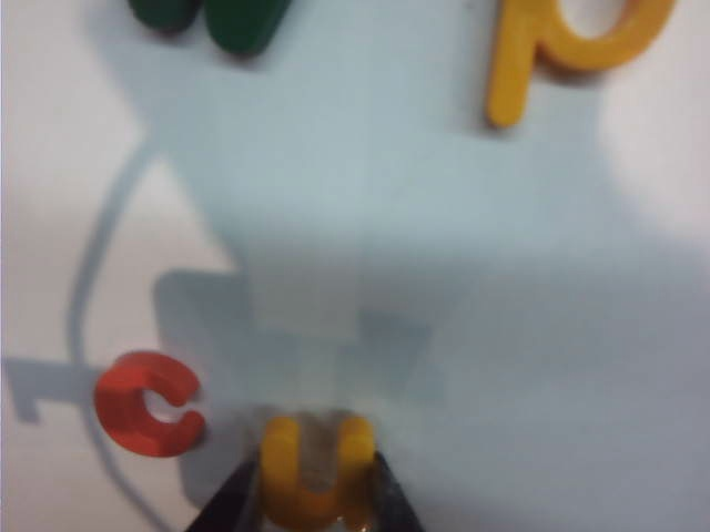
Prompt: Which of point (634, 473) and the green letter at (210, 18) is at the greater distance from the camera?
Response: point (634, 473)

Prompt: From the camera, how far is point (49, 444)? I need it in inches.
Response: 4.8 inches

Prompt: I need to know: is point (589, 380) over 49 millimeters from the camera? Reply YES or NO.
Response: YES

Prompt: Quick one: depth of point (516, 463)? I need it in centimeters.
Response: 10.2 centimeters

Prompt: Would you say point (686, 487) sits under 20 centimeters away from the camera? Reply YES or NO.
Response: YES

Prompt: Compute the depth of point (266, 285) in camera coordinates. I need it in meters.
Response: 0.097 meters

